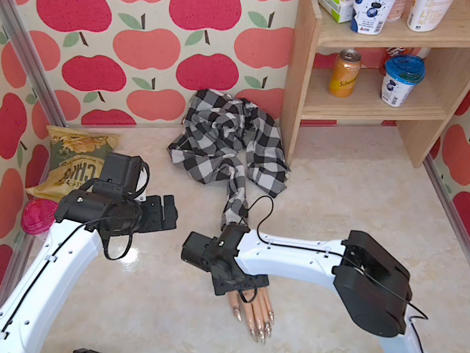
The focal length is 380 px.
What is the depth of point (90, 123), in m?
1.267
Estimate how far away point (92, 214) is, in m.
0.525
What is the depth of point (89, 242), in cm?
50.4
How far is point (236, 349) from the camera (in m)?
0.813
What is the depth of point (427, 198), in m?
1.070
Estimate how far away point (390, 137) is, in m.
1.215
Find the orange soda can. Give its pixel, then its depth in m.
(346, 66), 0.933 m
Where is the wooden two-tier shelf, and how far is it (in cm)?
(468, 27), 82.9 cm
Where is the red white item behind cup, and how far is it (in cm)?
(422, 52), 106.0 cm
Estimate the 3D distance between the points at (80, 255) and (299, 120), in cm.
66.0
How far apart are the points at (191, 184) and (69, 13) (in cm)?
55.7
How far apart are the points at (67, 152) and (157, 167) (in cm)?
25.6
